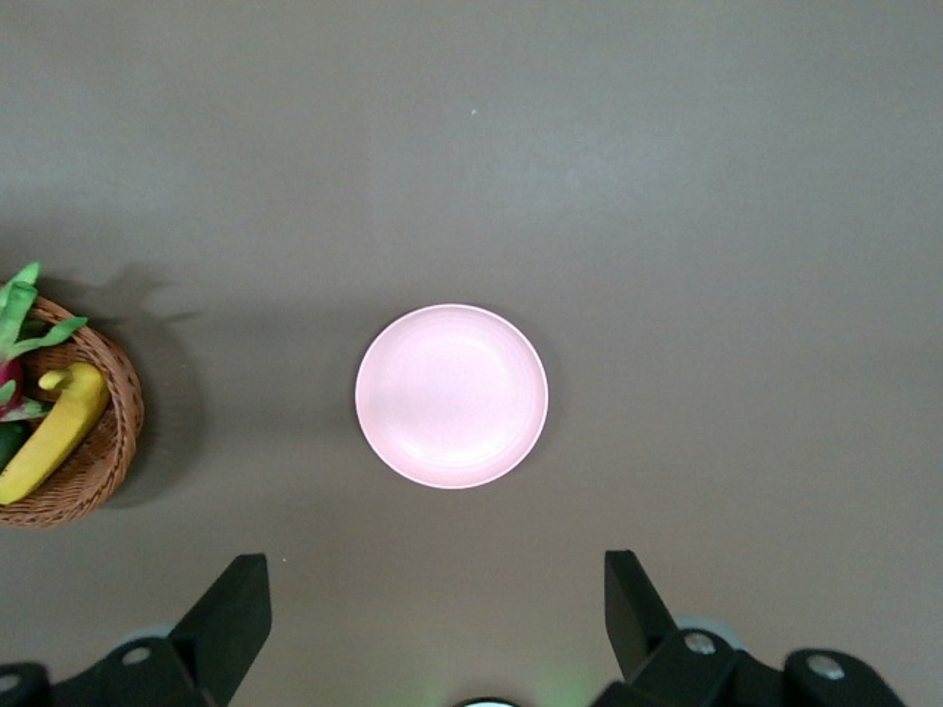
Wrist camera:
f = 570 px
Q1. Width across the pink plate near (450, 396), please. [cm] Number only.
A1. 19.8

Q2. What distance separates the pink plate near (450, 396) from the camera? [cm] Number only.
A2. 60.1

